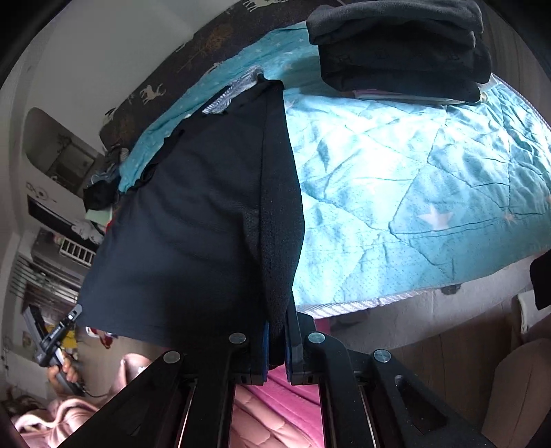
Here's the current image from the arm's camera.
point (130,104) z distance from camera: 1.121 m
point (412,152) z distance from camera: 0.182 m
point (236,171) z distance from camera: 0.232 m
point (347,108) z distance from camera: 0.245 m
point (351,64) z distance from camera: 0.211 m
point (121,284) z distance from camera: 0.213 m
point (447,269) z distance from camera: 0.131 m
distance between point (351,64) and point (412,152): 0.161 m
